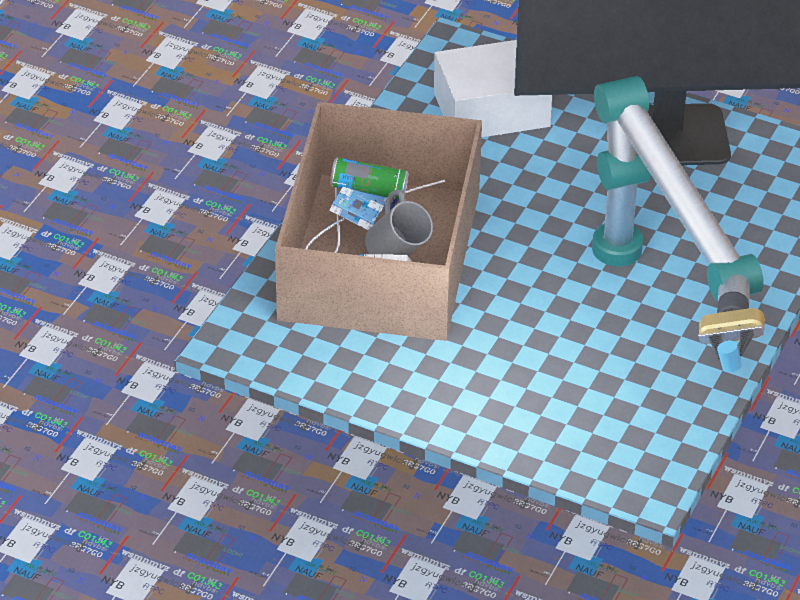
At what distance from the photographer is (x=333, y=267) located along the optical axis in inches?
197.27

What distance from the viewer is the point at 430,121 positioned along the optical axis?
526.9 cm

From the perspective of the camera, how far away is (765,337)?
510.1 centimetres

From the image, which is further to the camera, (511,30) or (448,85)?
(511,30)

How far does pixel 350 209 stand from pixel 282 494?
86.2 cm

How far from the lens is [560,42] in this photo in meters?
5.319

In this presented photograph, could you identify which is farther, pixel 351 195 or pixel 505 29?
pixel 505 29

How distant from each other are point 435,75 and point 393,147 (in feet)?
0.895

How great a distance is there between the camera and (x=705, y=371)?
5.038 meters

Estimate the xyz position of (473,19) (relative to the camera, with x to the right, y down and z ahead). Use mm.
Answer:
(174, -663, 6921)

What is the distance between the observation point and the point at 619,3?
5.265 metres

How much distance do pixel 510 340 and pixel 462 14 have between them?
199.1 centimetres

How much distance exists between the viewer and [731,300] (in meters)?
4.906

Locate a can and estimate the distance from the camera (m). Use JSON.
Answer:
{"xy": [368, 177], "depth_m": 5.170}

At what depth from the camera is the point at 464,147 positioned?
529.8cm

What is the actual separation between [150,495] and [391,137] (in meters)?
0.964

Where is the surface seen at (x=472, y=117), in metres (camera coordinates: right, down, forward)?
(0.135, -0.339, 5.446)

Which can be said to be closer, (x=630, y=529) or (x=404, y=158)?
(x=630, y=529)
